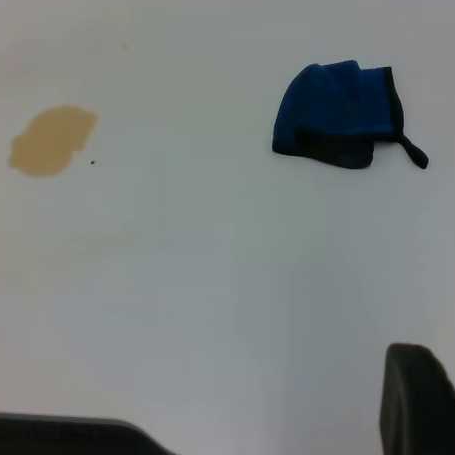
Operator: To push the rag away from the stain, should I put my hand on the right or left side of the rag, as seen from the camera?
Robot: left
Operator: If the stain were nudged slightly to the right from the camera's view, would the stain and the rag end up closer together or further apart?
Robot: closer together
